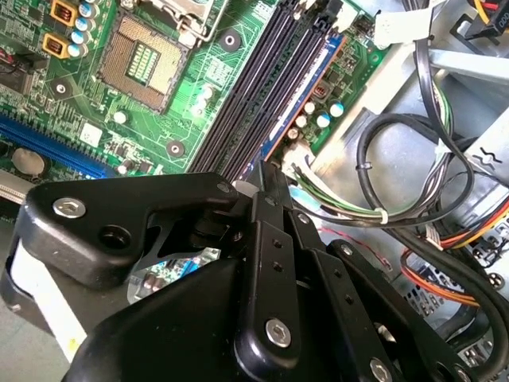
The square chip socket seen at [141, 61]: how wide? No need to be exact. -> Approximately 0.04 metres
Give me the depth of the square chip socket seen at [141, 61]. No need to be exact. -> Approximately 0.18 metres
